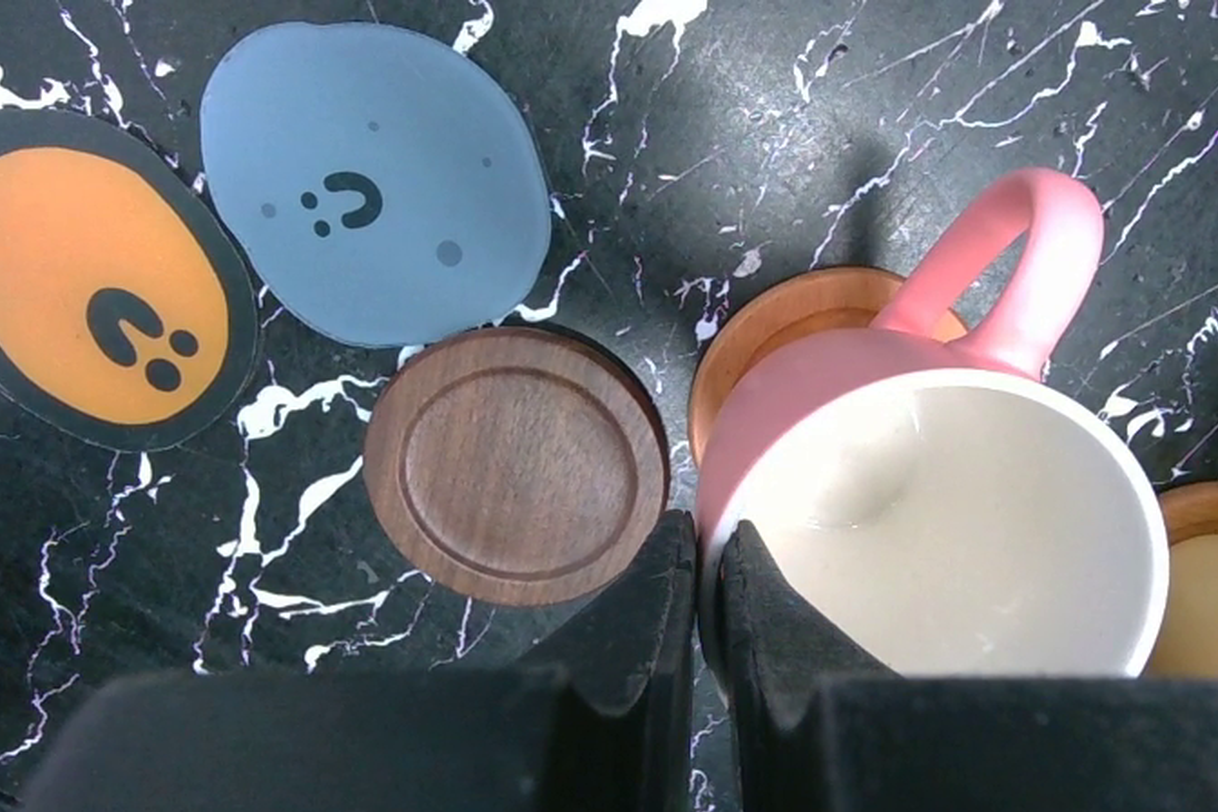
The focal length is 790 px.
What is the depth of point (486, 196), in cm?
20.9
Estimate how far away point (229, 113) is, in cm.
19.7
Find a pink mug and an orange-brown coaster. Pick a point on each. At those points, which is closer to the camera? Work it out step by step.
Pink mug: pixel (947, 499), depth ≈ 19.0 cm
Orange-brown coaster: pixel (823, 299), depth ≈ 21.9 cm
Comparison: 19.0 < 21.9
Closer to the camera: pink mug
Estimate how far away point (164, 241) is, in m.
0.21
